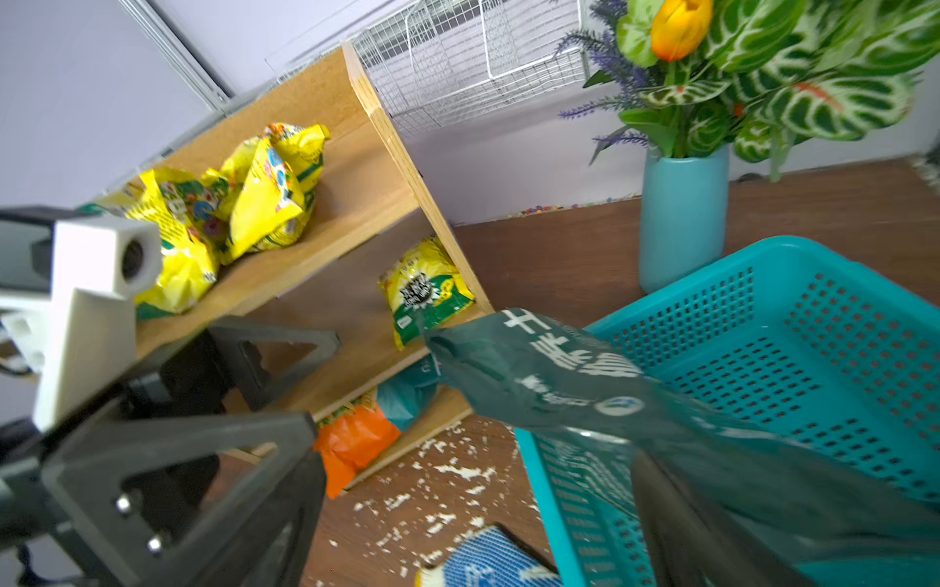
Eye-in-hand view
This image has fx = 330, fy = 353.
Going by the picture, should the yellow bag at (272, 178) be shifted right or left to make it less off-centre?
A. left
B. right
B
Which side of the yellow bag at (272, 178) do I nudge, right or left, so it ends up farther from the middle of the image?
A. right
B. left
A
